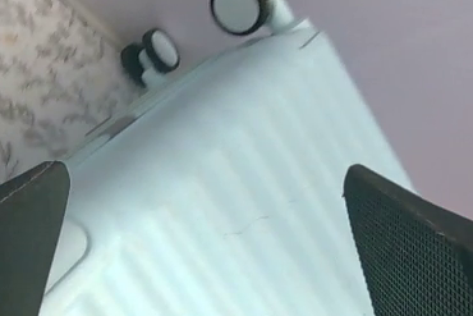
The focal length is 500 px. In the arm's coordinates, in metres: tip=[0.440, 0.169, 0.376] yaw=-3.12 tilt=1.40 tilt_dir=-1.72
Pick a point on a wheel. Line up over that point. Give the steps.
Wheel: pixel (240, 12)
Spot straight below the gripper: (27, 233)
Gap right in the image ≈ 0.180 m
Gap up in the image ≈ 0.233 m
Image right, in the arm's axes = (cos(yaw), sin(yaw)) = (cos(-3.12), sin(-3.12)) = (-1.000, -0.022)
Image up, in the arm's axes = (-sin(yaw), cos(yaw)) = (0.022, -1.000)
Move = gap right × image right + gap up × image up = 0.180 × (-1.000, -0.022) + 0.233 × (0.022, -1.000) = (-0.175, -0.237) m
Target = tip + move = (0.440, 0.169) + (-0.175, -0.237) = (0.265, -0.068) m
Length of the move = √((-0.175)² + (-0.237)²) = 0.295 m
Already lined up (within 0.02 m)? 0.295 ≥ 0.02, so no
